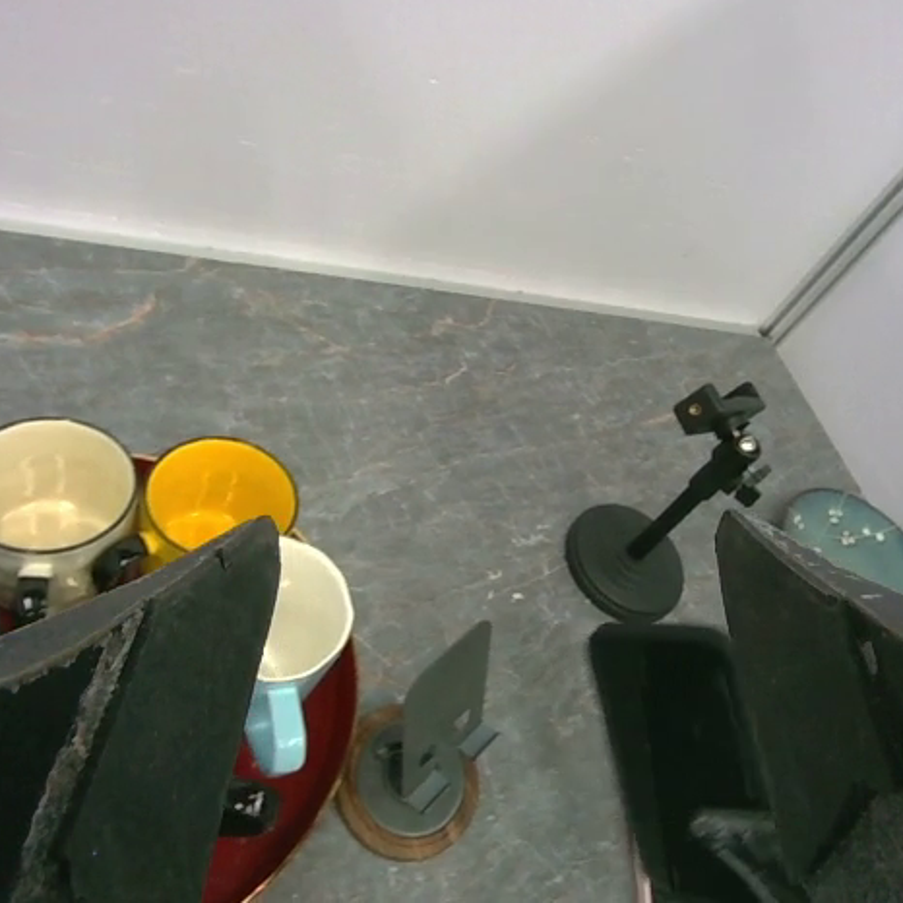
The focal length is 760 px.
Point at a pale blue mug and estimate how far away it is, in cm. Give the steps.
Location: (312, 617)
Opposite edges: (280, 776), (321, 553)
Apparent size = √((321 - 280)² + (776 - 553)²) = 227 px
Physical size ≈ 11.3 cm
Depth = focal length · physical size / apparent size = 760 · 11.3 / 227 = 37.8 cm
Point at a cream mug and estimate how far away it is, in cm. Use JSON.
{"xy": [45, 487], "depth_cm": 44.4}
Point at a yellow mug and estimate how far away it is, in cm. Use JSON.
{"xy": [210, 485], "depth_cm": 47.9}
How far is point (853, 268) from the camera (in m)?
0.968
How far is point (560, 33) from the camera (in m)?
0.643
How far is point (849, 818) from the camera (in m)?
0.094
